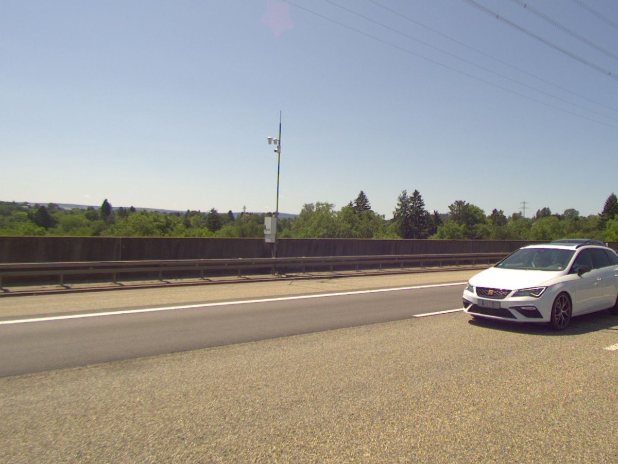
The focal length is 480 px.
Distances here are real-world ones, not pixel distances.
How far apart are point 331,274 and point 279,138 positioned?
5318 millimetres

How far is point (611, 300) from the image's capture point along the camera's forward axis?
8695 millimetres

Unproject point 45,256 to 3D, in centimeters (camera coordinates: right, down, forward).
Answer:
(-745, 66, 1461)

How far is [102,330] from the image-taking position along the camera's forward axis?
8073mm

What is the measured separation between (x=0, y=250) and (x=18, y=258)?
451mm

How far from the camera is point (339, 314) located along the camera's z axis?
924 centimetres

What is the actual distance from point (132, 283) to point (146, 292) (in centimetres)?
153

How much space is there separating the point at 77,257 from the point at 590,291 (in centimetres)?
1368

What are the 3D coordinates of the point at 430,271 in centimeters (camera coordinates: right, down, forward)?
(546, 170, 2122)

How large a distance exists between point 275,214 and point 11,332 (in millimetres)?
11072

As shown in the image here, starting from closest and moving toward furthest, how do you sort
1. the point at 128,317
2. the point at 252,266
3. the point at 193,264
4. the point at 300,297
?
the point at 128,317 → the point at 300,297 → the point at 193,264 → the point at 252,266

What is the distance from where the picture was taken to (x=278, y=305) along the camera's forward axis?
35.3 ft

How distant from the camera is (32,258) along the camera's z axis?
14.4 metres

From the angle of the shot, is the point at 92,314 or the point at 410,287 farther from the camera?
the point at 410,287

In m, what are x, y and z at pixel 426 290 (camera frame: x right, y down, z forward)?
(3.44, 1.62, 13.76)

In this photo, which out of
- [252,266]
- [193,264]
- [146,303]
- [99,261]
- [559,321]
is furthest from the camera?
[252,266]

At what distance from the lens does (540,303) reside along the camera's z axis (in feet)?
24.5

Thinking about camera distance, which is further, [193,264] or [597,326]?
[193,264]

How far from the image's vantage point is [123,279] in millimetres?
15546

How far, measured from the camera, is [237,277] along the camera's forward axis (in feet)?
54.9

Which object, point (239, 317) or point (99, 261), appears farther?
point (99, 261)

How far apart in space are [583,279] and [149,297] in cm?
974

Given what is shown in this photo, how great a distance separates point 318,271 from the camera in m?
19.1
